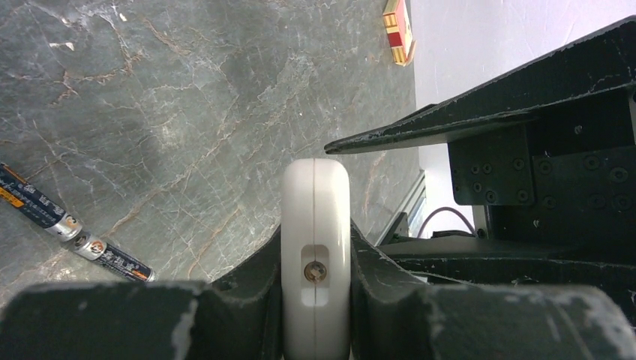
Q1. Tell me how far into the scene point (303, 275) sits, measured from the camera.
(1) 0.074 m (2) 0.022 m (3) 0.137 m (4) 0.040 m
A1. (1)

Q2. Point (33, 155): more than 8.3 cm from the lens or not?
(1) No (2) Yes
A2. (2)

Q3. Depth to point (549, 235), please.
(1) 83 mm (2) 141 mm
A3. (2)

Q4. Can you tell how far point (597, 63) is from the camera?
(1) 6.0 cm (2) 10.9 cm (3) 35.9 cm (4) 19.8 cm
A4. (2)

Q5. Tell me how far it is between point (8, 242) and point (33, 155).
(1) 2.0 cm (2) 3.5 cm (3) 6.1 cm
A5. (2)

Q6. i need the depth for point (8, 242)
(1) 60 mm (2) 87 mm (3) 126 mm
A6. (3)

